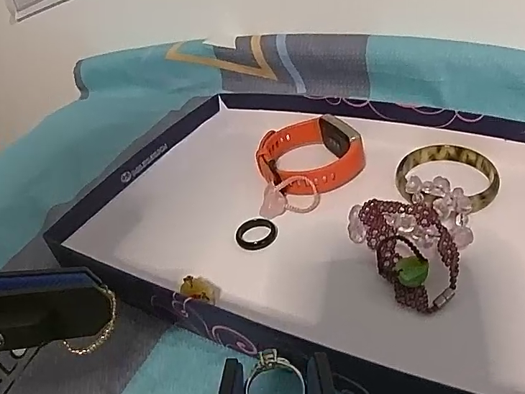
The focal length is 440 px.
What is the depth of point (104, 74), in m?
0.52
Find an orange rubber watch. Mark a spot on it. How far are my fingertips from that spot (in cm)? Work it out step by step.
Where the fingertips would meet: at (275, 384), depth ~ 12.9 cm
Orange rubber watch: at (327, 130), depth ~ 27.7 cm
Ahead = object depth - fingertip depth = 27.7 - 12.9 = 14.8 cm
Right of the fingertips ~ 3.5 cm
Down from the fingertips ~ -12.3 cm
Straight-line distance = sqrt(ahead**2 + right**2 + down**2) = sqrt(14.8**2 + 3.5**2 + (-12.3)**2) = 19.6 cm
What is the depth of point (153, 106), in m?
0.45
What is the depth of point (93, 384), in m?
0.19
